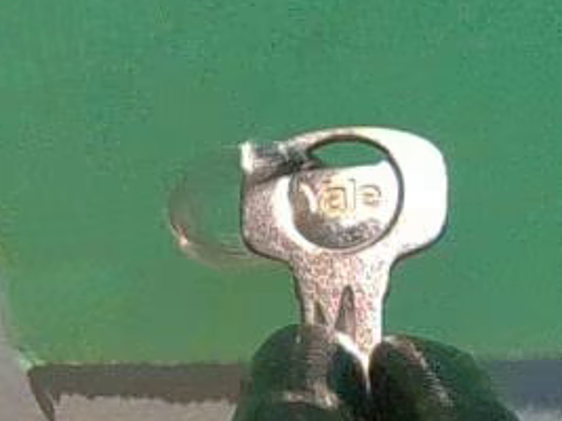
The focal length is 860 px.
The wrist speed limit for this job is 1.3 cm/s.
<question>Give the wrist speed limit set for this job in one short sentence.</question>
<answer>The wrist speed limit is 1.3 cm/s.</answer>
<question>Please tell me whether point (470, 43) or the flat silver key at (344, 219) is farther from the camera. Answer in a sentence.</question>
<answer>Of point (470, 43) and the flat silver key at (344, 219), the one sitting further away is point (470, 43).</answer>
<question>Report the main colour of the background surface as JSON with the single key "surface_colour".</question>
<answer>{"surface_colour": "green"}</answer>
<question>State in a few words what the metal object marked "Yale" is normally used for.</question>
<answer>opening and closing locks</answer>
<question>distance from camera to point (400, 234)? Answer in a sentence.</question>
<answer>From the viewpoint of this photo, point (400, 234) is 11.7 centimeters away.</answer>
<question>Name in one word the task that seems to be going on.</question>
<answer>Grasping</answer>
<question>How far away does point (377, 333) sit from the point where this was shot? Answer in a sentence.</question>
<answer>Point (377, 333) lies at roughly 10.8 centimeters from the camera.</answer>
